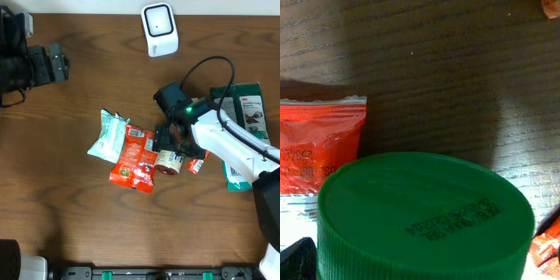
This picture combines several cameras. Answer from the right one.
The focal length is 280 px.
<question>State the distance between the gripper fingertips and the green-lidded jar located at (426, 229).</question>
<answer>1.1 inches</answer>
